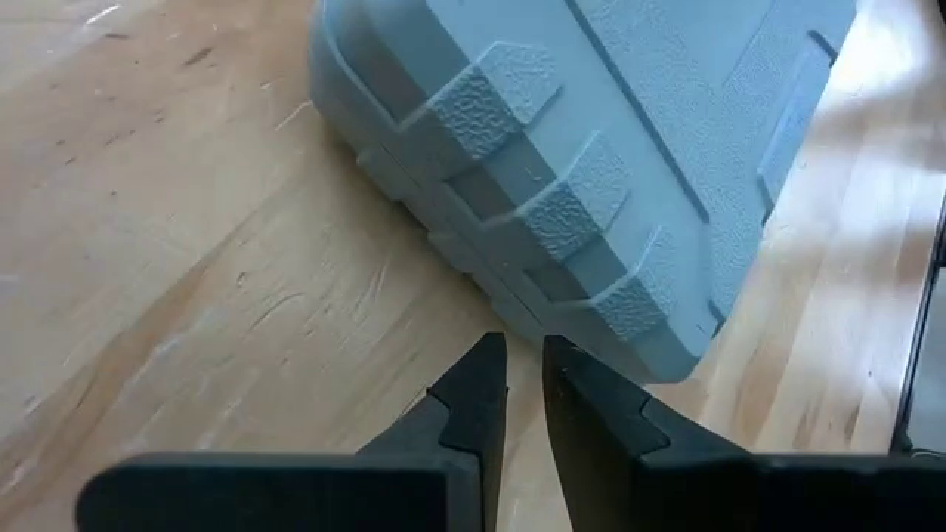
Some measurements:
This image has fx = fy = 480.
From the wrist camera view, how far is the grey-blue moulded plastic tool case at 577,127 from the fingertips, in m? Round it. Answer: About 0.05 meters.
